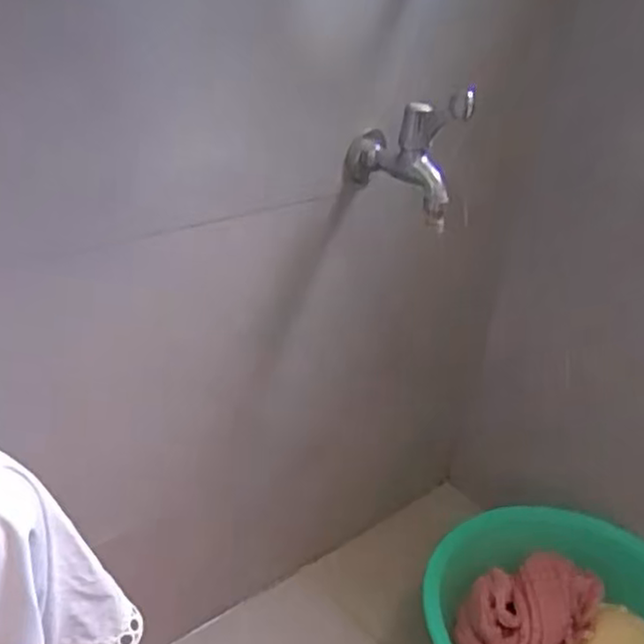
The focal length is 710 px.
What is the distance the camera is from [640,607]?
86.6cm

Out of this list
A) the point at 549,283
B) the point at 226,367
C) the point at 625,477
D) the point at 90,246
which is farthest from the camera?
the point at 625,477

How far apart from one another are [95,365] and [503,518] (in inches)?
23.59

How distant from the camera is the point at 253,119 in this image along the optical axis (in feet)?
1.951

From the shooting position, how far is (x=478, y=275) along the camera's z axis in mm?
866

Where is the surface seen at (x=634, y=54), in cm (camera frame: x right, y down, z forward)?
(31.6, -26.3, 77.9)

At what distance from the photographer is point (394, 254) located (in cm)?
78.6

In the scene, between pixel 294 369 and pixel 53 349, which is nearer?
pixel 53 349

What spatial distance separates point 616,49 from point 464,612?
2.105ft

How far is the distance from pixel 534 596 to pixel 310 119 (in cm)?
62.2

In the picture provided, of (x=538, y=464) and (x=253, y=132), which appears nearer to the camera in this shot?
(x=253, y=132)

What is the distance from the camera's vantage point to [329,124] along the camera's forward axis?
2.153 ft

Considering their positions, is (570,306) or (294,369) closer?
(294,369)

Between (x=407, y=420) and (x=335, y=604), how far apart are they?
0.881 ft

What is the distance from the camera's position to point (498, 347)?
2.996ft

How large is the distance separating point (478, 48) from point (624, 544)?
616 mm

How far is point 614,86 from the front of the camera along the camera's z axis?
0.788 meters

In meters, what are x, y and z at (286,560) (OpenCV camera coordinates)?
(-0.048, 0.323, 0.909)

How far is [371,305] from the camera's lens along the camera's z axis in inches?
32.01

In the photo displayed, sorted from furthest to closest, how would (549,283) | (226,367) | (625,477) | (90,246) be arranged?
(625,477)
(549,283)
(226,367)
(90,246)

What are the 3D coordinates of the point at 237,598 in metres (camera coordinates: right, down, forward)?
(-0.110, 0.360, 0.868)

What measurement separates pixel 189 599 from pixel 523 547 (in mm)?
449

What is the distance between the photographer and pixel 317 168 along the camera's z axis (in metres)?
0.660
